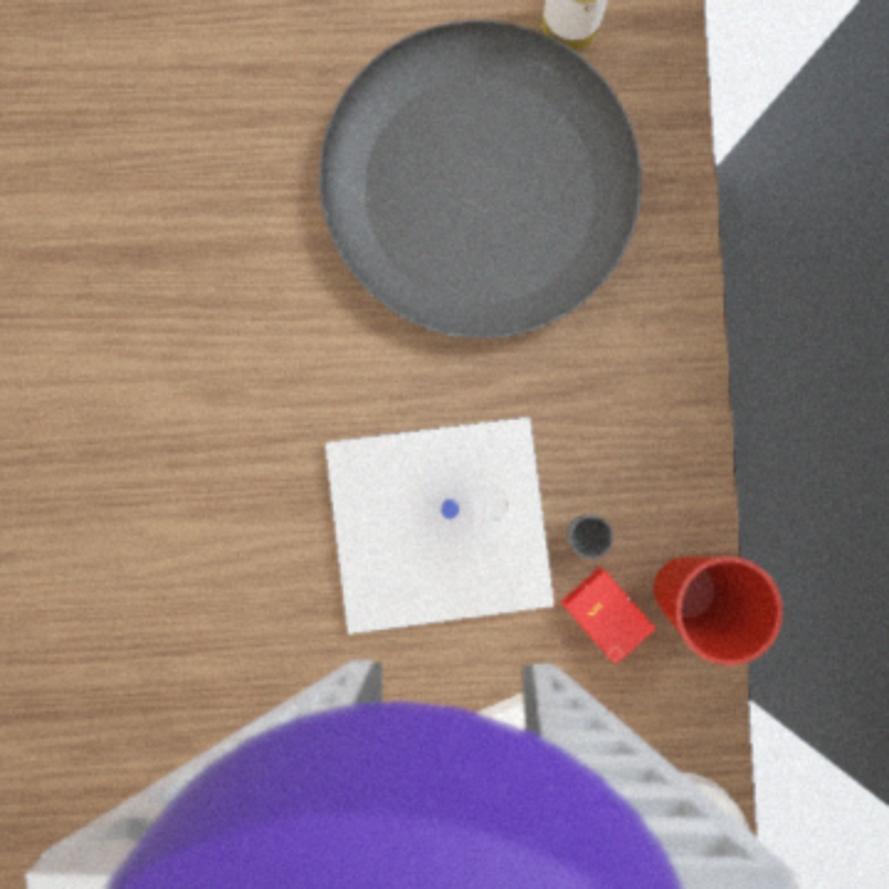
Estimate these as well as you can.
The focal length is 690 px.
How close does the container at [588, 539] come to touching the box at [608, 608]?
0.012 metres.
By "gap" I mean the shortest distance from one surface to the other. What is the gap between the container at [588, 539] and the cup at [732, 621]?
0.044 metres.
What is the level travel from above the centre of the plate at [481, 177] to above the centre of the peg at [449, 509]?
0.247 metres.
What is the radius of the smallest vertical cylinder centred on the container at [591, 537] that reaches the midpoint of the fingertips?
0.101 metres.
